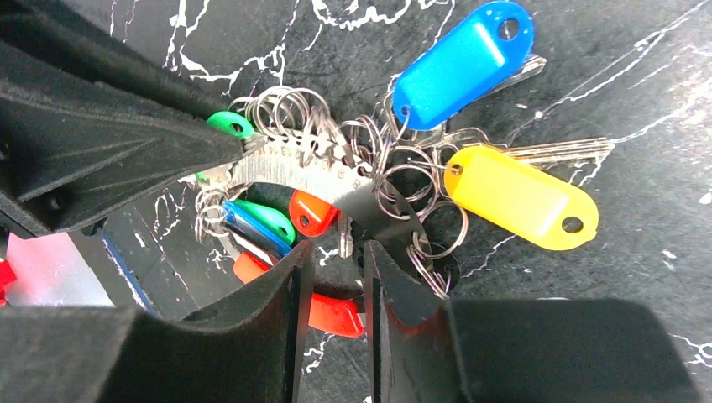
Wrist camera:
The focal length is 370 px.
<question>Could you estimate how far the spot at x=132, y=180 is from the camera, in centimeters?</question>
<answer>14.9</answer>
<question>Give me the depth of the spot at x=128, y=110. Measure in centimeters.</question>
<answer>12.2</answer>
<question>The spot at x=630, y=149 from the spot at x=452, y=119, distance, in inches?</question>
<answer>2.0</answer>
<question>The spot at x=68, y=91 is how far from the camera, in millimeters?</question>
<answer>108</answer>
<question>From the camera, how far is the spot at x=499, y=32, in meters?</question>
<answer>0.105</answer>
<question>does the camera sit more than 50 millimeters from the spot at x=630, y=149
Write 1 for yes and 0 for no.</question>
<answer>1</answer>
